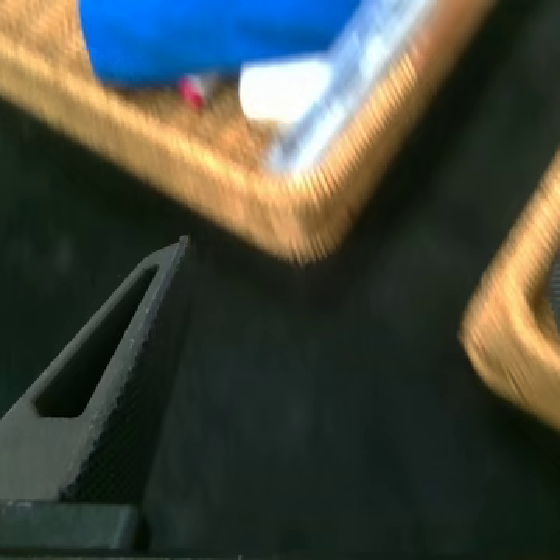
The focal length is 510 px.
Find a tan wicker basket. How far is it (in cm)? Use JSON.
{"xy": [193, 153], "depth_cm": 21.8}
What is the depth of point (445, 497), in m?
0.236
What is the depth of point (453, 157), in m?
0.292
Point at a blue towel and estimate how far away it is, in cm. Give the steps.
Pixel: (156, 39)
Opposite edges: (86, 42), (330, 42)
Apparent span = 330 - 86 = 244 px
Real span ≈ 13.3 cm
Distance from the camera = focal length · real span / apparent span = 510 · 13.3 / 244 = 27.8 cm
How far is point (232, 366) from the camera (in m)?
0.255
